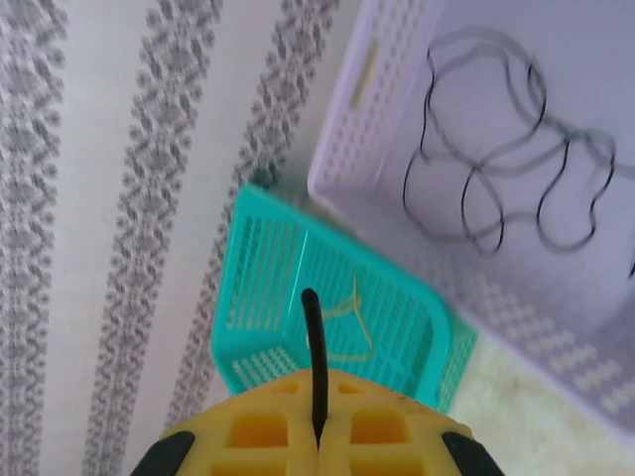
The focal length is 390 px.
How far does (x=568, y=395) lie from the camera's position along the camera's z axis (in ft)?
0.677

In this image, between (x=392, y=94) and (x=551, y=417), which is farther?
(x=392, y=94)

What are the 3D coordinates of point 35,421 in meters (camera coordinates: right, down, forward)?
(-0.438, 0.279, 0.599)

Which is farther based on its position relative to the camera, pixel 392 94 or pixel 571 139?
pixel 392 94

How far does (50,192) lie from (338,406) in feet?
1.559

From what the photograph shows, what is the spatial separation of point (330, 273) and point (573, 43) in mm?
336

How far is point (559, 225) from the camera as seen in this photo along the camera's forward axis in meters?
0.286

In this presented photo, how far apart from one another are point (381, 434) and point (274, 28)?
0.469 meters

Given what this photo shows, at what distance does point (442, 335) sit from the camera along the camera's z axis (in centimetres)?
24.5

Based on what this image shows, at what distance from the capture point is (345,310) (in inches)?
18.79

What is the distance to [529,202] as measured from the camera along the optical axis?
0.998 feet

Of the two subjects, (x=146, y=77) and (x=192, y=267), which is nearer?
(x=146, y=77)

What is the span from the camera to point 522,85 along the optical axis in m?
0.311

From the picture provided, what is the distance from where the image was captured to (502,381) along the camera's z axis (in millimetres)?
319

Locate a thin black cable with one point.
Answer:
[496, 174]

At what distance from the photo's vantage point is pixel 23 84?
36.7cm

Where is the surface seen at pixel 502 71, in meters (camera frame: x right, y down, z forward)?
(0.155, -0.143, 0.325)

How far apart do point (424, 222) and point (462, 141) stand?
0.275 feet
